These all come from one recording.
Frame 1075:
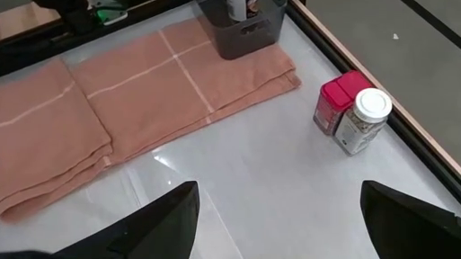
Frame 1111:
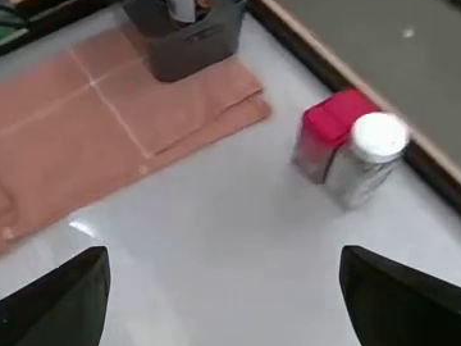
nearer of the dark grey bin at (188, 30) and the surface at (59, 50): The dark grey bin at (188, 30).
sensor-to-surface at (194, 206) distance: 459 mm.
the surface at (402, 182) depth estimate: 472 mm.
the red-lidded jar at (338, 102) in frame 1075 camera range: 386 mm.
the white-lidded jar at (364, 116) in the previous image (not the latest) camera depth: 350 mm.
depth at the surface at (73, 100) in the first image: 529 mm.
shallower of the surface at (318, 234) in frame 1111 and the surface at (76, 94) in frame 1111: The surface at (318, 234) in frame 1111.
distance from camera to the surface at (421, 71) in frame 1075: 1566 mm.
